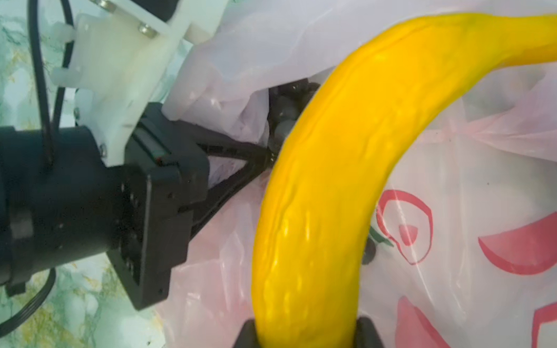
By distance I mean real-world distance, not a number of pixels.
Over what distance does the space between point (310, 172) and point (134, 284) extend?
115 mm

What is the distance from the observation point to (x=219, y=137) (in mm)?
188

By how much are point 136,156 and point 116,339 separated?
19.7 cm

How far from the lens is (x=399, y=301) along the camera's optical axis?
238 mm

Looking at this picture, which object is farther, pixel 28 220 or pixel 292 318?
pixel 28 220

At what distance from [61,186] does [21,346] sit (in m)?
0.229

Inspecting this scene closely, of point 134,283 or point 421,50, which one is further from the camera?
point 134,283

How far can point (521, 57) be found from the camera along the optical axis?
0.326 ft

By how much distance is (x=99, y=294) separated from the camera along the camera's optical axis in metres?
0.292

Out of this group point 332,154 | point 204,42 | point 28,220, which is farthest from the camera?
point 204,42

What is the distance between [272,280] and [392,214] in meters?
0.191

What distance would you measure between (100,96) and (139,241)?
0.058 m

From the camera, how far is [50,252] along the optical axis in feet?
0.480

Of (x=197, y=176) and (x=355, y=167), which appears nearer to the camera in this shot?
(x=355, y=167)

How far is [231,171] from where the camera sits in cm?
21.8

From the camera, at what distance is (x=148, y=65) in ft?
0.458

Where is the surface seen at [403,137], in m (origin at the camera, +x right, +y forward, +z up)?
(0.031, 0.083, 0.009)

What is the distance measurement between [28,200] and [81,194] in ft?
0.055

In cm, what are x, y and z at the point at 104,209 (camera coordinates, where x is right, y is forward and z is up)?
(-7.1, 15.2, -1.3)

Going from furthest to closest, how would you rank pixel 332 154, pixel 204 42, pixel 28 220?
pixel 204 42, pixel 28 220, pixel 332 154

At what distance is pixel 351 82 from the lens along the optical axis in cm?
8.2

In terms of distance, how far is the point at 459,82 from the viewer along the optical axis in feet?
0.284

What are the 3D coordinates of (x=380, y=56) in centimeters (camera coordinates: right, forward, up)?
(2.5, 8.3, 2.8)
